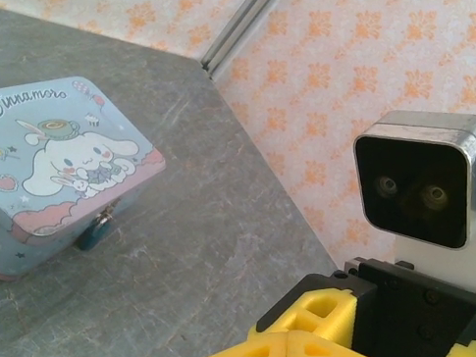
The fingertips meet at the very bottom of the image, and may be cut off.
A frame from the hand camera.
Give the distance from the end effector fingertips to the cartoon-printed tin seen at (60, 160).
My estimate: 30.1 centimeters.

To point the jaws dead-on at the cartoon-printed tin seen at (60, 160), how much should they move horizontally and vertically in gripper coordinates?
You'd move 18.8 centimeters left and 3.1 centimeters down.

